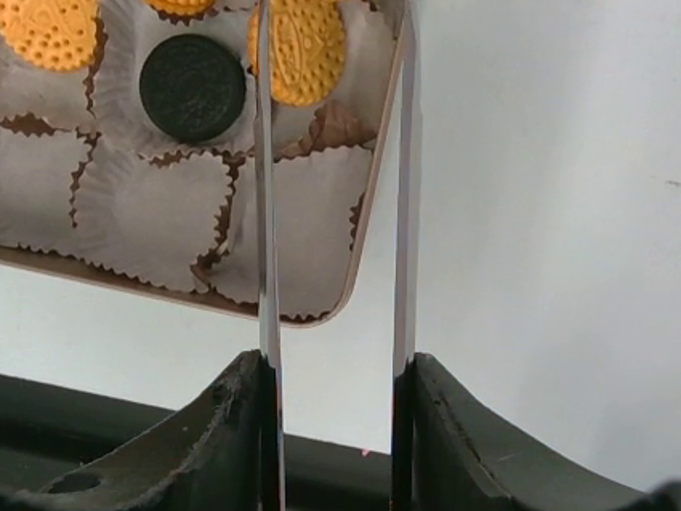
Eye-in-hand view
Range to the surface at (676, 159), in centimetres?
28.6
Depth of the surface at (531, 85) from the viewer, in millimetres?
284
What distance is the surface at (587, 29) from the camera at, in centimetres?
27.8
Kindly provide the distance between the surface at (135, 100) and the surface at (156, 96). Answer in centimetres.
1.1
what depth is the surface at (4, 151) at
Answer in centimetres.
28.5
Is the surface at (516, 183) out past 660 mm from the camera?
No
